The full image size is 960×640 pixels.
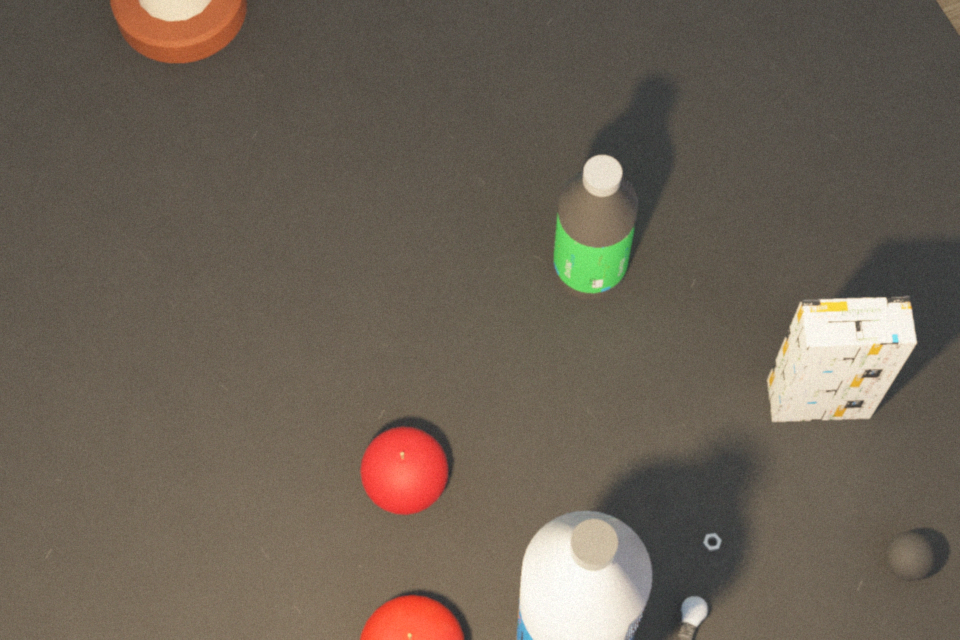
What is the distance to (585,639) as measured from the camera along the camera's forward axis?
1.125 metres

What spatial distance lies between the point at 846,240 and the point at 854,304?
8.71 inches

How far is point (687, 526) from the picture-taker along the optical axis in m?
1.392

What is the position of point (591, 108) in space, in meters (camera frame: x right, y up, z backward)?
(0.103, 0.195, -1.549)

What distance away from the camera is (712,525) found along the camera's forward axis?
1392 millimetres

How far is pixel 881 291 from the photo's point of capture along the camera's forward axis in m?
1.475

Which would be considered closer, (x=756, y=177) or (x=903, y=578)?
(x=903, y=578)

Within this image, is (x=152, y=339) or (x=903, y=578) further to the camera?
(x=152, y=339)

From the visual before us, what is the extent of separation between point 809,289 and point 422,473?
1.277 ft

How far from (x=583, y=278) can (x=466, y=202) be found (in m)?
0.144

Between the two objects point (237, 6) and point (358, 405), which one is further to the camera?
point (237, 6)

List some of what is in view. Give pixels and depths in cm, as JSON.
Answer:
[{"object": "box", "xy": [840, 358], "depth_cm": 129.8}]

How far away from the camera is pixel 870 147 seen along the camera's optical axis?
1.532m

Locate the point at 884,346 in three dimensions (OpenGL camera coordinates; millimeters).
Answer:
(307, -20, -1278)

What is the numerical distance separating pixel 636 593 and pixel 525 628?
122mm

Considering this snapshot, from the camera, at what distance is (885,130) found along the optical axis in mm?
1539

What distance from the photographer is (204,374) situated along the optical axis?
1446mm

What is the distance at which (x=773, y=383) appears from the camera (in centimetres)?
141.5
